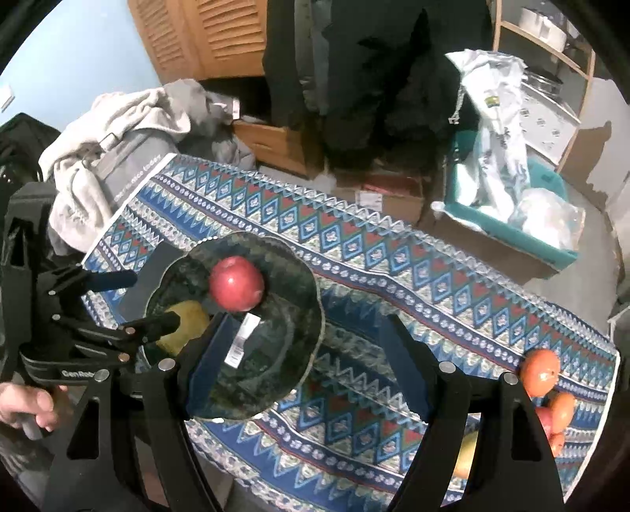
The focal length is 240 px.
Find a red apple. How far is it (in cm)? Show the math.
Pixel: (237, 285)
Opposite edges: (215, 264), (256, 305)
Apparent span = √((256 - 215)² + (305 - 264)²) = 58 px
Actual span ≈ 7.2 cm
Depth = focal length · actual span / apparent span = 240 · 7.2 / 58 = 29.8 cm
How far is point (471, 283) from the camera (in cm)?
26.8
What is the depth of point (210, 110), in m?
0.674
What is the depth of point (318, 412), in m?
0.216
